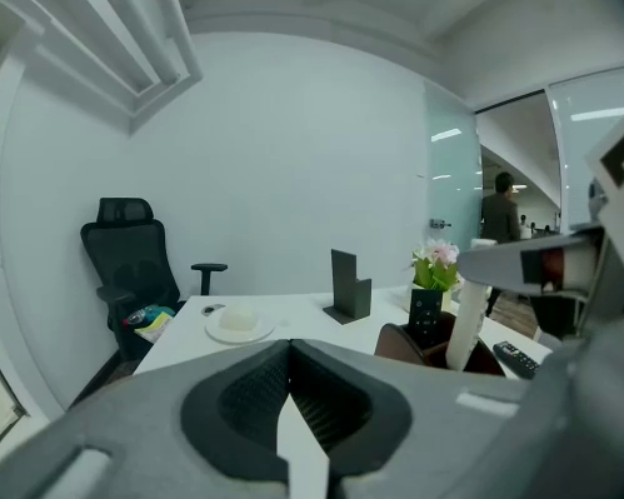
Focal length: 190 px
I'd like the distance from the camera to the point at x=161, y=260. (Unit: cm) 96.3
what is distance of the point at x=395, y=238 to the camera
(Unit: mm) 1485
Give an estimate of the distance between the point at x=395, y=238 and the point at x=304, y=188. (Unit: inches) 32.8
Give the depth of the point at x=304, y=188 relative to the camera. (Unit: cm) 123.5
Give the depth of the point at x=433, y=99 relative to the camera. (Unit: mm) 1406
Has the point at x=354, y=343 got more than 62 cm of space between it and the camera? No
